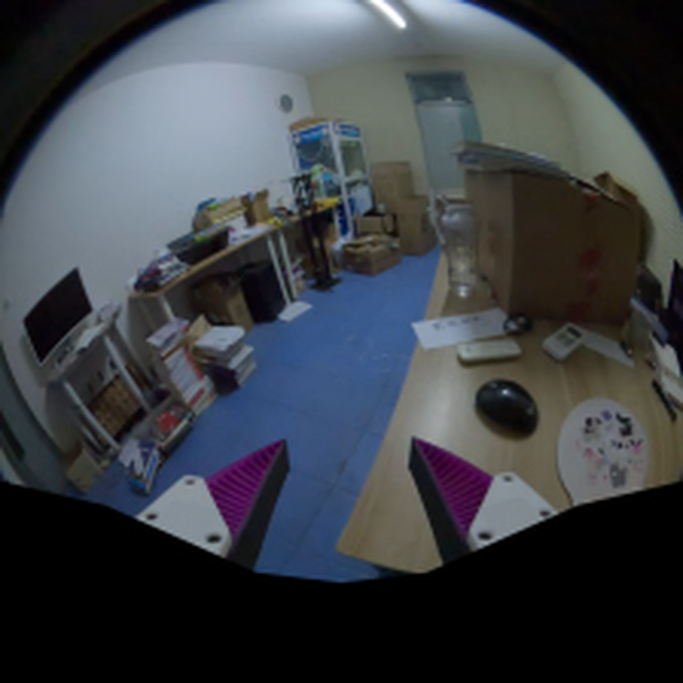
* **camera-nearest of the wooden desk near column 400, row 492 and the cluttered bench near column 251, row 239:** the wooden desk
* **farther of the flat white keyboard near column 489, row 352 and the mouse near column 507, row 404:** the flat white keyboard
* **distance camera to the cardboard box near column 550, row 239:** 365 millimetres
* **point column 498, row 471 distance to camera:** 251 millimetres
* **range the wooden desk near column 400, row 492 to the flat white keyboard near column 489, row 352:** 280 millimetres
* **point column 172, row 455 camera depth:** 1175 millimetres
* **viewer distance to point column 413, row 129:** 2806 millimetres
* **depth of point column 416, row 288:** 2331 millimetres
